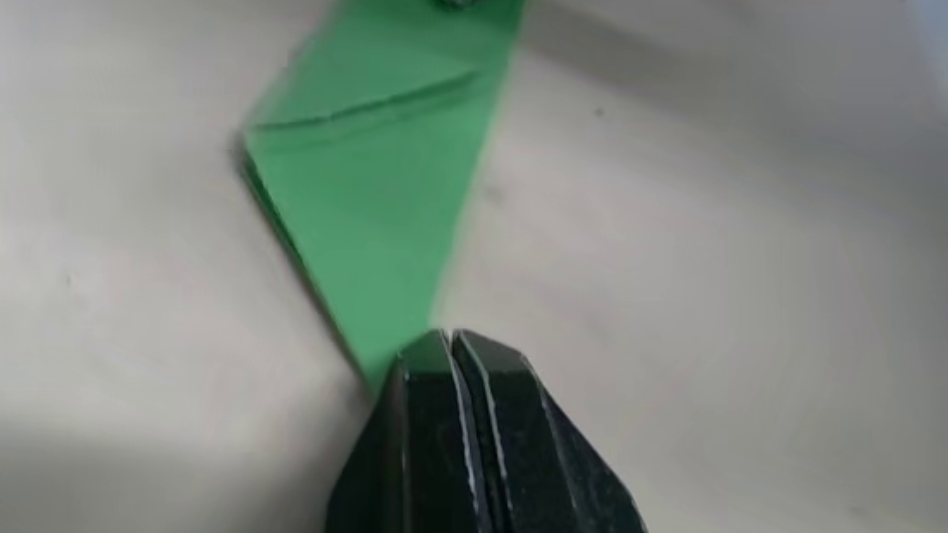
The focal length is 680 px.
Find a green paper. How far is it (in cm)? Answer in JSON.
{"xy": [365, 141], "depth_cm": 11.6}
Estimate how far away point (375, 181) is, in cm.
11.2
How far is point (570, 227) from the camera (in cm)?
11.4
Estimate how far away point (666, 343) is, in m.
0.11
